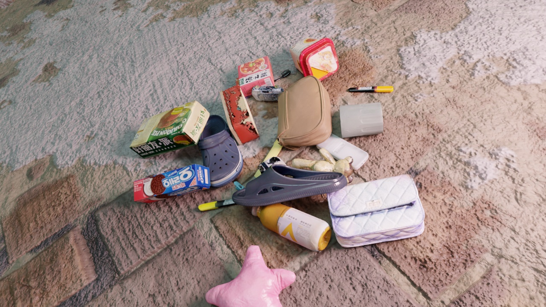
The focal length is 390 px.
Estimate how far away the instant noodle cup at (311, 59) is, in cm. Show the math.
Edge pixels: (292, 59), (338, 59)
Actual size ≈ 13.7 cm
Apparent size = 338 − 292 = 46 px
Depth = focal length × actual size ÷ apparent size = 390 × 13.7 ÷ 46 = 116.2 cm
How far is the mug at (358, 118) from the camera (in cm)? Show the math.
Edge pixels: (339, 120), (383, 120)
Actual size ≈ 11.2 cm
Apparent size = 383 − 339 = 44 px
Depth = focal length × actual size ÷ apparent size = 390 × 11.2 ÷ 44 = 99.3 cm
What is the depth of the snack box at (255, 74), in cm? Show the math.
Edge pixels: (236, 83), (272, 70)
Actual size ≈ 11.9 cm
Apparent size = √((272 − 236)² + (83 − 70)²) = 38 px
Depth = focal length × actual size ÷ apparent size = 390 × 11.9 ÷ 38 = 122.1 cm
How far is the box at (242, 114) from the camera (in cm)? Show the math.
Edge pixels: (228, 88), (248, 141)
Actual size ≈ 16.2 cm
Apparent size = √((248 − 228)² + (141 − 88)²) = 57 px
Depth = focal length × actual size ÷ apparent size = 390 × 16.2 ÷ 57 = 110.8 cm
